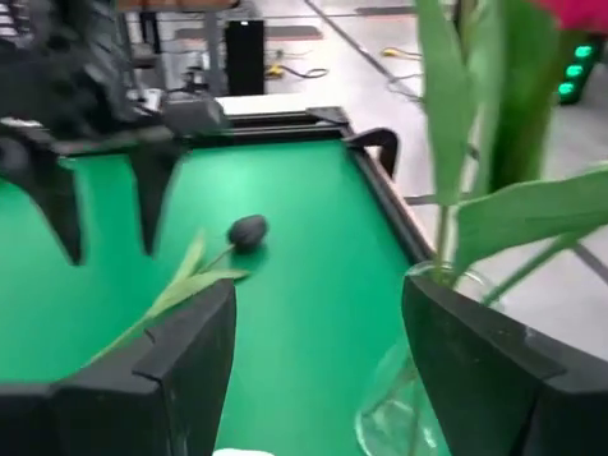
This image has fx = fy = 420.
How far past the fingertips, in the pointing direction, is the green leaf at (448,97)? ~10.0 centimeters
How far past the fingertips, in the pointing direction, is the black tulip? ~30.2 centimeters
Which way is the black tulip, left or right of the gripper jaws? left
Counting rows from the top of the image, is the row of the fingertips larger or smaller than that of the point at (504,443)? smaller
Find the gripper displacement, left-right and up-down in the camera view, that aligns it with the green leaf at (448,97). 6.9 centimeters right; 4.4 centimeters up
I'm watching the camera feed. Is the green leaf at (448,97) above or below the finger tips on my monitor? above
